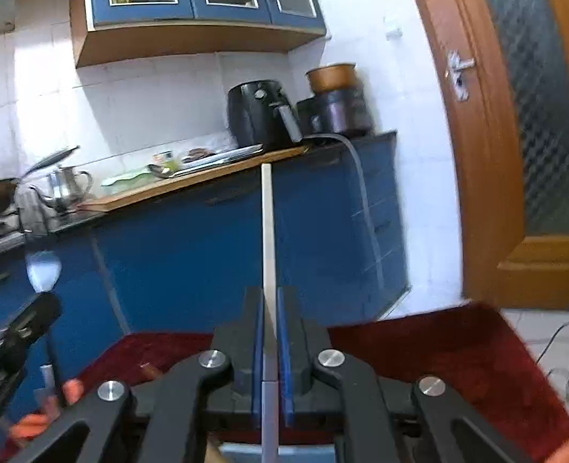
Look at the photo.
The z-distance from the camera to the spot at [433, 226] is 138.5 cm.
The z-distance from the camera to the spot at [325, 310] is 113.5 cm.
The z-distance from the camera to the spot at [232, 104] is 118.0 cm.
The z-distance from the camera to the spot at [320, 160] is 106.5 cm.
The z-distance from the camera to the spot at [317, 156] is 105.4 cm.
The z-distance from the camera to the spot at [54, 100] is 89.4 cm.
